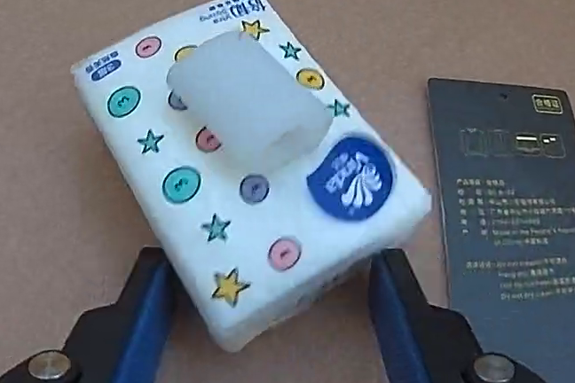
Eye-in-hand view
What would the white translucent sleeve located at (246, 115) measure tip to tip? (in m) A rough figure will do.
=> ~0.03 m
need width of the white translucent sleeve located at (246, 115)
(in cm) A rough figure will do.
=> ~2 cm
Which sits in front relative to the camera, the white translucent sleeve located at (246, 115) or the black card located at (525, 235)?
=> the white translucent sleeve
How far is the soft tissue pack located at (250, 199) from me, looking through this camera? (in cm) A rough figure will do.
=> ~10 cm
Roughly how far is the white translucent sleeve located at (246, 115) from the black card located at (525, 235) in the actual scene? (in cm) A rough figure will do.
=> ~8 cm
